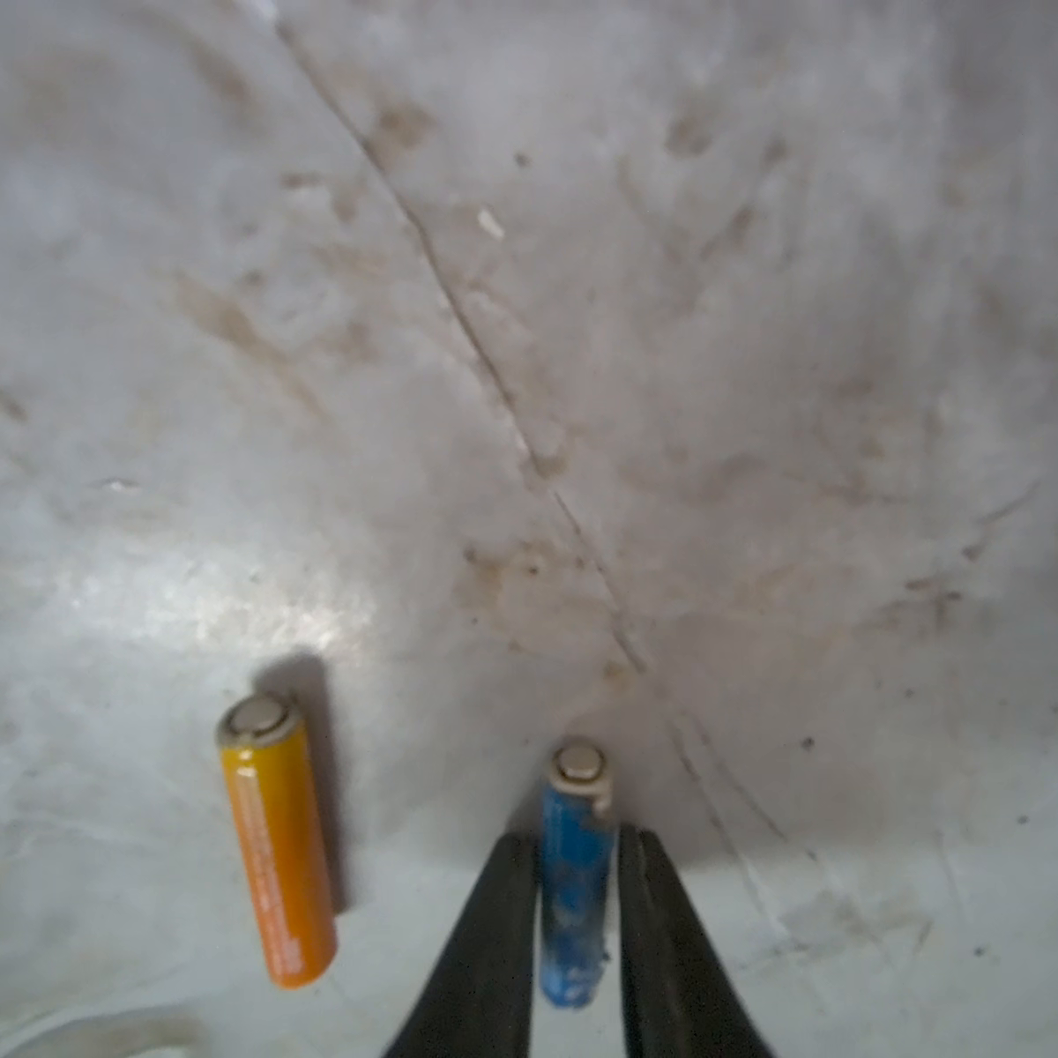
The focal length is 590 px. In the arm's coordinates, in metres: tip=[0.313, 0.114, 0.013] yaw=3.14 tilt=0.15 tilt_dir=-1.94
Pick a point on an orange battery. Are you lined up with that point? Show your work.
Orange battery: pixel (260, 733)
Going straight down, the gripper lands at: (583, 864)
Gap right in the image ≈ -0.042 m
Gap up in the image ≈ 0.030 m
Image right, in the arm's axes = (cos(yaw), sin(yaw)) = (cos(3.14), sin(3.14)) = (-1.000, 0.002)
Image up, in the arm's axes = (-sin(yaw), cos(yaw)) = (-0.002, -1.000)
Move = gap right * image right + gap up * image up = -0.042 * (-1.000, 0.002) + 0.030 * (-0.002, -1.000) = (0.042, -0.030) m
Goal = tip + move = (0.313, 0.114) + (0.042, -0.030) = (0.355, 0.084) m
Distance to move = sqrt(0.042^2 + (-0.030)^2) = 0.052 m
Lined up (within 0.02 m)? 0.052 >= 0.02, so no
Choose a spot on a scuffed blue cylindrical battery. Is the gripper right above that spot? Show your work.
Scuffed blue cylindrical battery: pixel (577, 839)
Going straight down, the gripper lands at: (583, 864)
Gap right in the image ≈ -0.002 m
Gap up in the image ≈ 0.012 m
Image right, in the arm's axes = (cos(yaw), sin(yaw)) = (cos(3.14), sin(3.14)) = (-1.000, 0.002)
Image up, in the arm's axes = (-sin(yaw), cos(yaw)) = (-0.002, -1.000)
Move = gap right * image right + gap up * image up = -0.002 * (-1.000, 0.002) + 0.012 * (-0.002, -1.000) = (0.002, -0.012) m
Goal = tip + move = (0.313, 0.114) + (0.002, -0.012) = (0.315, 0.102) m
Distance to move = sqrt(0.002^2 + (-0.012)^2) = 0.012 m
Lined up (within 0.02 m)? 0.012 < 0.02, so yes
